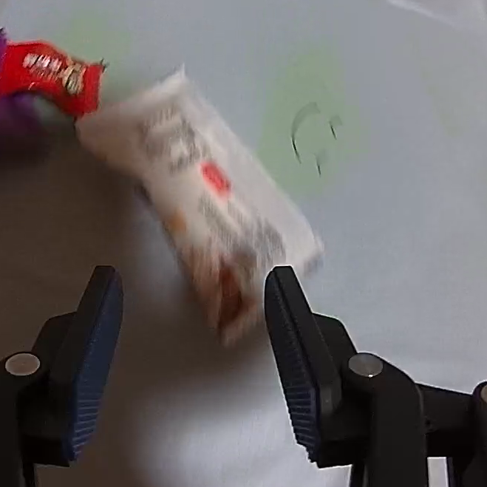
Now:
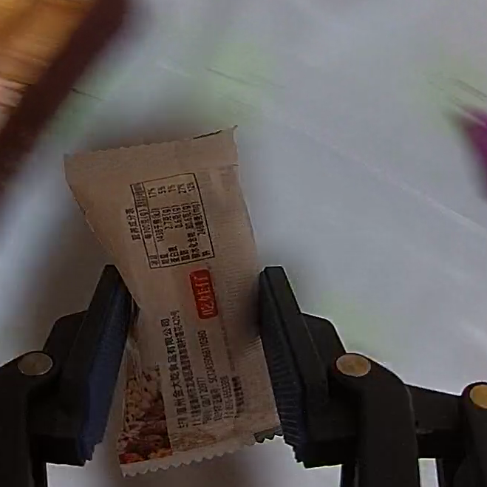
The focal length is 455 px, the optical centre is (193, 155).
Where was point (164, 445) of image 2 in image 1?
moved
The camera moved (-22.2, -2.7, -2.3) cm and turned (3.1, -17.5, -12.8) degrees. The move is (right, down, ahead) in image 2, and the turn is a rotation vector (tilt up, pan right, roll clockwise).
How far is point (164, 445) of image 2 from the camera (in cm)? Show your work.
Same point in image 1: it moved, so can't triangulate
Depth ≈ 9.8 cm
